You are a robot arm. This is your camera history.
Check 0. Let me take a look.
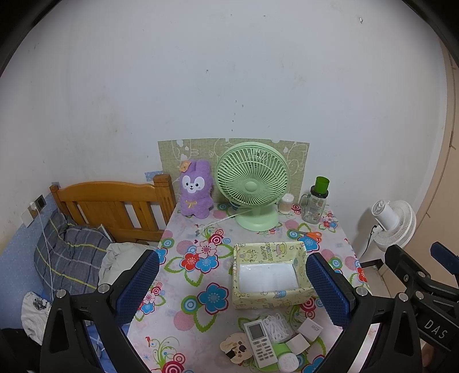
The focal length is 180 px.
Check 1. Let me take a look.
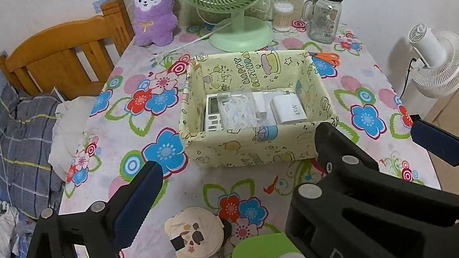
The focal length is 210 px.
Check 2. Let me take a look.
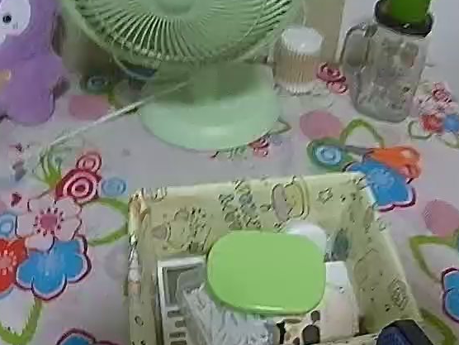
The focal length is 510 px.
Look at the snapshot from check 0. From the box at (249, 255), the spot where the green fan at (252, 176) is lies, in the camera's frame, 1 centimeter to the right, 22 centimeters up and 2 centimeters back.
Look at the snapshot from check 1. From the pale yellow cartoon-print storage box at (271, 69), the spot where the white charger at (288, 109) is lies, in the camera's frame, 3 centimeters to the right, 7 centimeters down and 2 centimeters back.
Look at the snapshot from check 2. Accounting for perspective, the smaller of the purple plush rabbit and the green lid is the green lid.
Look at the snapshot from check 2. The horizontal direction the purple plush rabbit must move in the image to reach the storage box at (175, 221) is right.
